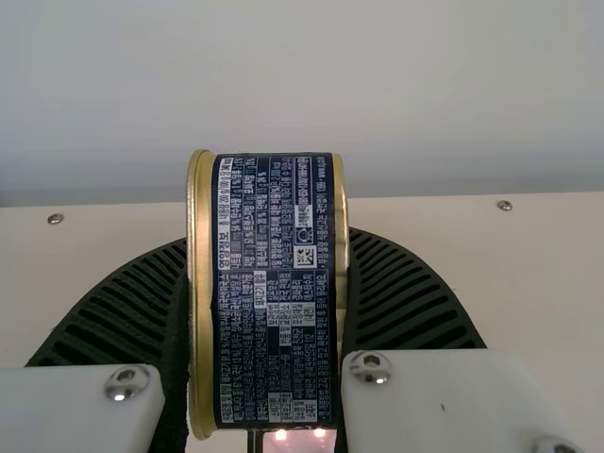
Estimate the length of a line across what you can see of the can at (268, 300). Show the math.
Physical size ≈ 7.7 cm
Opposite edges: (268, 154), (268, 430)
Size in pixels = 430 − 154 = 276 px
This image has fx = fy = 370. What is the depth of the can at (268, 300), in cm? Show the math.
Distance = focal length × physical size / size in pixels = 370 × 7.7 / 276 = 10.3 cm
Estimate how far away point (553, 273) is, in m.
0.302
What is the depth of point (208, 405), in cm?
10.0
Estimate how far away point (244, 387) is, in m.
0.100
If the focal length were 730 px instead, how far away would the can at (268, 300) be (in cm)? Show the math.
Distance = focal length × physical size / size in pixels = 730 × 7.7 / 276 = 20.4 cm
